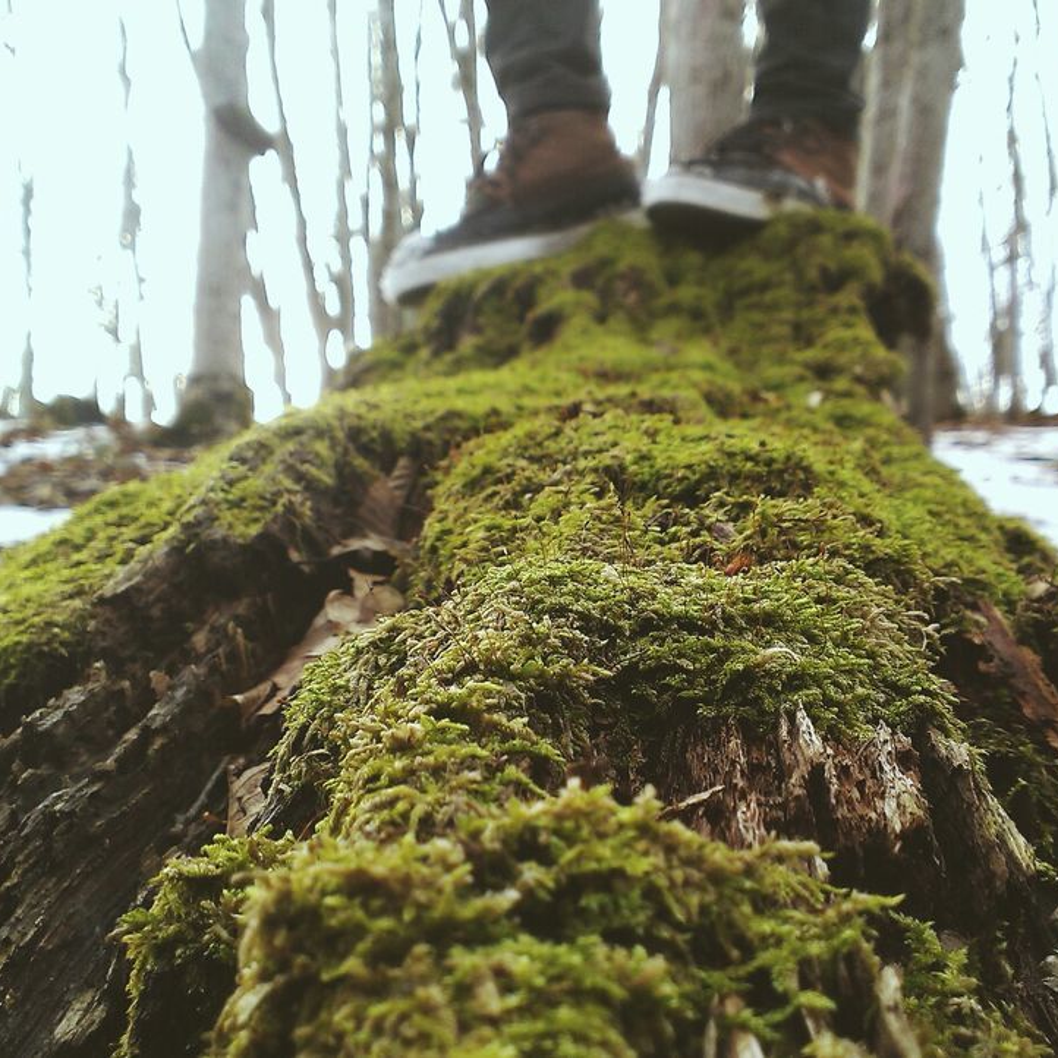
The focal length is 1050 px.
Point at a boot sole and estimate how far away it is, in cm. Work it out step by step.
Position in the image: (484, 254)
Endpoints: (383, 282), (636, 213)
Span in pixels = sqrt((636 - 383)^2 + (282 - 213)^2) = 262 px
Physical span ≈ 21.1 cm
Depth = focal length * physical span / span in pixels = 1050 * 21.1 / 262 = 84.6 cm
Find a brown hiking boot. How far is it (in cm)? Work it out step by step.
Position in the image: (523, 202)
Endpoints: (383, 295), (616, 141)
Span in pixels = sqrt((616 - 383)^2 + (295 - 141)^2) = 279 px
Physical span ≈ 22.2 cm
Depth = focal length * physical span / span in pixels = 1050 * 22.2 / 279 = 83.5 cm
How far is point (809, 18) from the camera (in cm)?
78.8
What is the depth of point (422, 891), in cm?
25.8
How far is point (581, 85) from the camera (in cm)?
78.2
